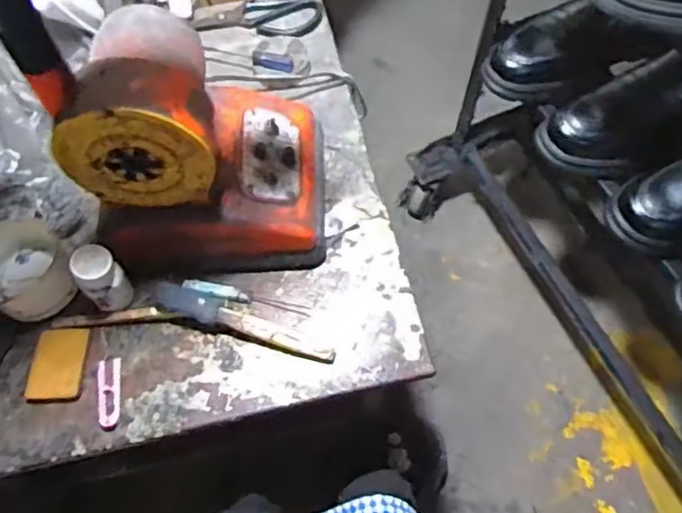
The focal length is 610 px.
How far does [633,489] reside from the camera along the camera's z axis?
95.1 cm

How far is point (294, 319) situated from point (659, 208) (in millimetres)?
411

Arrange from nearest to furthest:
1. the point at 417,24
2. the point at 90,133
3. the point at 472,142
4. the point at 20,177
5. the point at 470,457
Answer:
the point at 90,133 < the point at 20,177 < the point at 470,457 < the point at 472,142 < the point at 417,24

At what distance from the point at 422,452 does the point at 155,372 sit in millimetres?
432

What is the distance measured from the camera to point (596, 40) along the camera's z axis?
30.27 inches

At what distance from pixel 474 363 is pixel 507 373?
0.056m

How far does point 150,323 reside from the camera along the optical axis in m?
0.623

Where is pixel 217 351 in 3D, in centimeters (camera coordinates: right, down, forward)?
(-12.5, 9.7, 61.2)

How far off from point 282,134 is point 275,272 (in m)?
0.147

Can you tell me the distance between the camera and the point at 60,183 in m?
0.684

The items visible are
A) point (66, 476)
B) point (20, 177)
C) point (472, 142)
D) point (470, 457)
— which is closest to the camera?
point (20, 177)

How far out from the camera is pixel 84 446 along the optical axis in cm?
56.7

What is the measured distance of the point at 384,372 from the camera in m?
0.606

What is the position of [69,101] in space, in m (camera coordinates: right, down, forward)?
(-0.216, -0.123, 0.480)

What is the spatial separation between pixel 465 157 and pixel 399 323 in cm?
49.9

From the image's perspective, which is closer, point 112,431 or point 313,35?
point 112,431

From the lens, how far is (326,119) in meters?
0.726

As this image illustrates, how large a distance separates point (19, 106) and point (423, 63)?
1.120 meters

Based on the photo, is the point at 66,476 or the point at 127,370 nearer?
the point at 127,370

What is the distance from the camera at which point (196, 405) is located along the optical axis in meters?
0.589

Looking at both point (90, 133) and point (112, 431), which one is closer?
point (90, 133)

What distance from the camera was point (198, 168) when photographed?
20.60 inches

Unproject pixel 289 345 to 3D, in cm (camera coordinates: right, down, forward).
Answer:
(-5.2, 8.8, 60.3)
